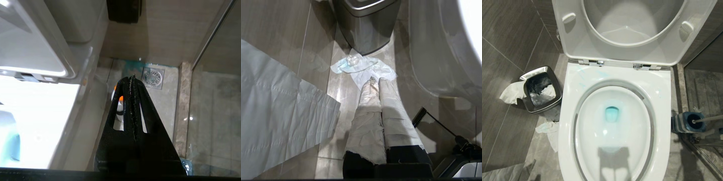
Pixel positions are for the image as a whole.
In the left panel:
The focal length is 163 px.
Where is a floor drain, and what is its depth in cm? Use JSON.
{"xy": [152, 77], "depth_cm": 75.7}
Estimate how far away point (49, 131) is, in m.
0.30
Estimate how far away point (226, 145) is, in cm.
58.9
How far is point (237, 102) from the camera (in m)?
0.64
